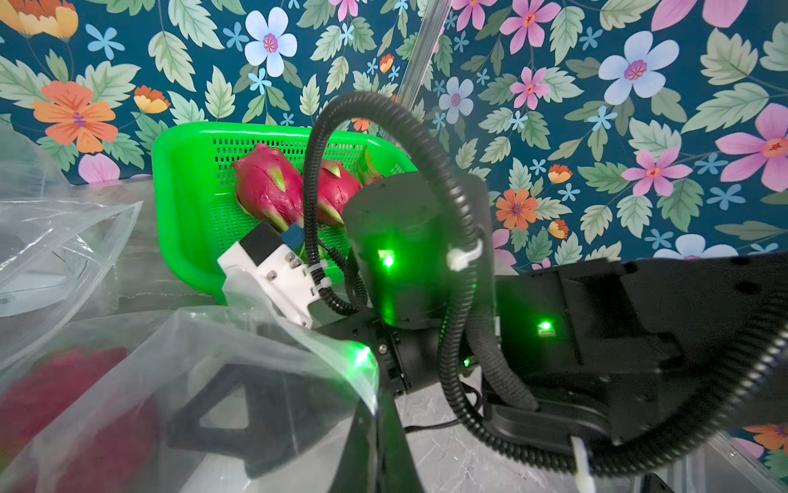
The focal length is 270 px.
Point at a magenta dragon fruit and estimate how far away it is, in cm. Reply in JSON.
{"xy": [337, 187], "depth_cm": 40.6}
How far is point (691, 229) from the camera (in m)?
0.434
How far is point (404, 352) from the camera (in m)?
0.150
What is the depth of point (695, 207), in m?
0.423
